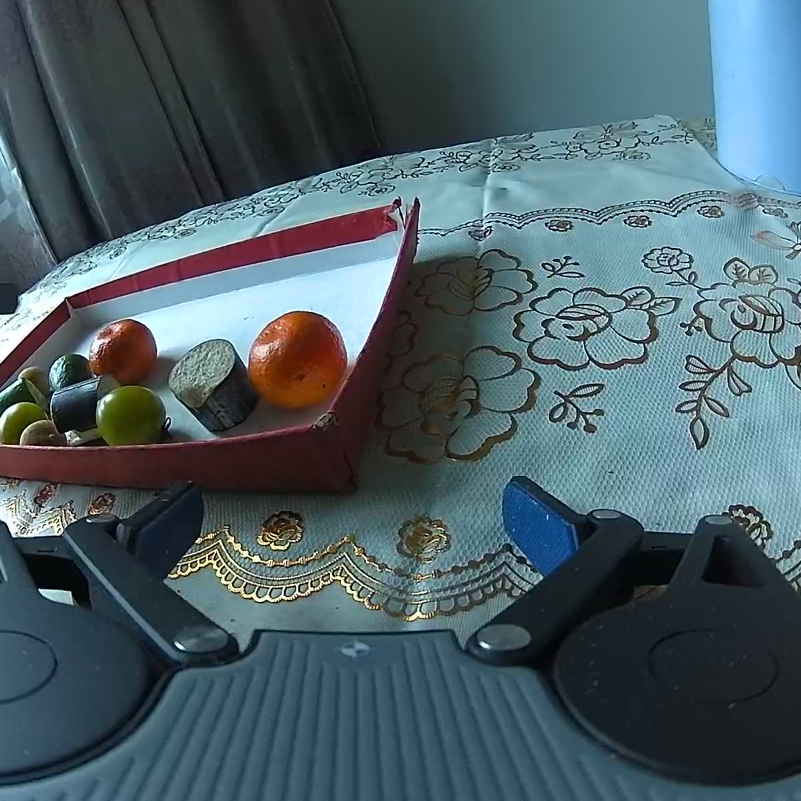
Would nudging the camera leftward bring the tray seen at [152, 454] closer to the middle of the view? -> Yes
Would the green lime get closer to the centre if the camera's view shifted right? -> No
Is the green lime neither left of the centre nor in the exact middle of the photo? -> No
